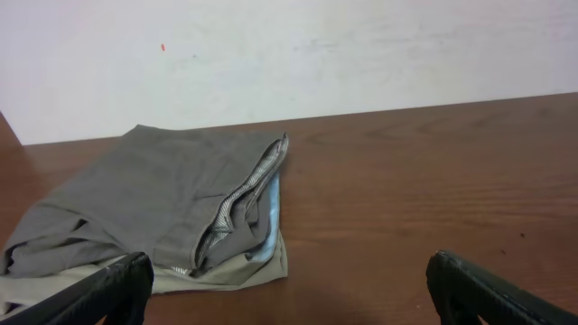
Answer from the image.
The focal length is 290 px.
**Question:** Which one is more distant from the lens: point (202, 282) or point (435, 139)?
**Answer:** Point (435, 139).

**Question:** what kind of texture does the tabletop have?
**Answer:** wood grain

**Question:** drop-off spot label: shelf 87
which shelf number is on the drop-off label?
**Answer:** shelf 87

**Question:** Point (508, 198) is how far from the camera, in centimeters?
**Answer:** 36.2 cm.

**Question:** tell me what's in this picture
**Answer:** a crumpled pile of dark grey, khaki and light blue fabric sits on a brown wooden table in front of a plain white wall, with black gripper fingers at the bottom edge.

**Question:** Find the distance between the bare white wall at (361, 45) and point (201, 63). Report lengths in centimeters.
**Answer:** 30.7 cm.

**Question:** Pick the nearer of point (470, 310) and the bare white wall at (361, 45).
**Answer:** Point (470, 310).

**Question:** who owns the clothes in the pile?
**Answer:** can't tell from the photo

